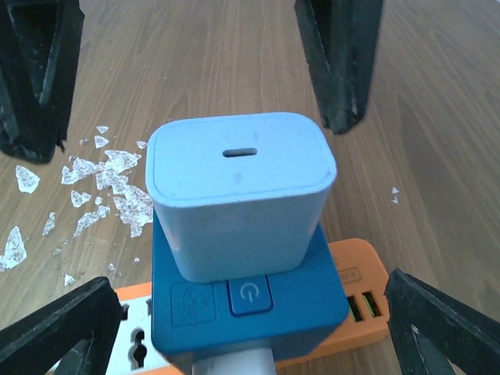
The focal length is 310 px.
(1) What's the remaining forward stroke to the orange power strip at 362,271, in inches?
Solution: 2.1 in
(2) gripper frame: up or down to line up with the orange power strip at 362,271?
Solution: down
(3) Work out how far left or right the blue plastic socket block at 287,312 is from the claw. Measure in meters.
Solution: 0.010 m to the right
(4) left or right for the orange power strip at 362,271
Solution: right
